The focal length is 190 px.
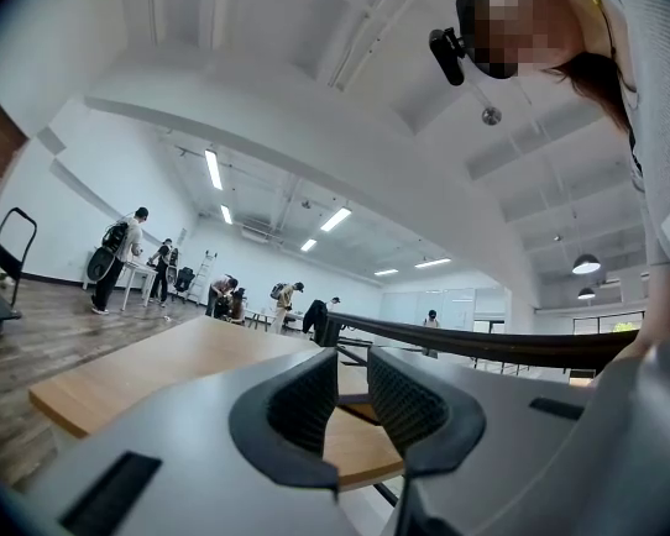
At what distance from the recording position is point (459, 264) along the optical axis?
5108mm

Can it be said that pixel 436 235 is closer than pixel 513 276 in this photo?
Yes

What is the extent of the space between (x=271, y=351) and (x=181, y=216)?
632.4 centimetres

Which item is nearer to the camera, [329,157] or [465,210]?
[329,157]

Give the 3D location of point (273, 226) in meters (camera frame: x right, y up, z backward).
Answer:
(-2.100, 1.399, -6.194)

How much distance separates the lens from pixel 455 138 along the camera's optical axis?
2179 mm

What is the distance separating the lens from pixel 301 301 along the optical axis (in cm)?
645.3

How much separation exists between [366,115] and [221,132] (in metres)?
1.69

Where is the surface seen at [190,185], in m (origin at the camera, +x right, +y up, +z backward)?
(-4.305, 2.357, -4.576)

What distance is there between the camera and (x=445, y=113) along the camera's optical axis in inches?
71.90

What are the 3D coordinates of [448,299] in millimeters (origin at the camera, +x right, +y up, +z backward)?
(3533, -1030, -5227)

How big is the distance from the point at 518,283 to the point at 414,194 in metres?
4.06

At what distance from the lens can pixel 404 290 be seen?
244.89 inches

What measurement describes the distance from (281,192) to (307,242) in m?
1.84

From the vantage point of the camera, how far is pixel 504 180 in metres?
2.50

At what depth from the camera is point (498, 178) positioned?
2525 mm

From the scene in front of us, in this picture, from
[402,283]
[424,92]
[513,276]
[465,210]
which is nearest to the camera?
[424,92]

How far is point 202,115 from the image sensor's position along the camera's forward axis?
4.057 feet

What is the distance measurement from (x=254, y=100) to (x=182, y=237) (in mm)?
5828

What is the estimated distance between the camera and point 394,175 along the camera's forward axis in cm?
198.7

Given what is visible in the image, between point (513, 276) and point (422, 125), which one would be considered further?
point (513, 276)

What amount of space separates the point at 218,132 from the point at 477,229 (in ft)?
12.61

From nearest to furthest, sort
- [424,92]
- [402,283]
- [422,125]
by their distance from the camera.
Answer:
1. [424,92]
2. [422,125]
3. [402,283]
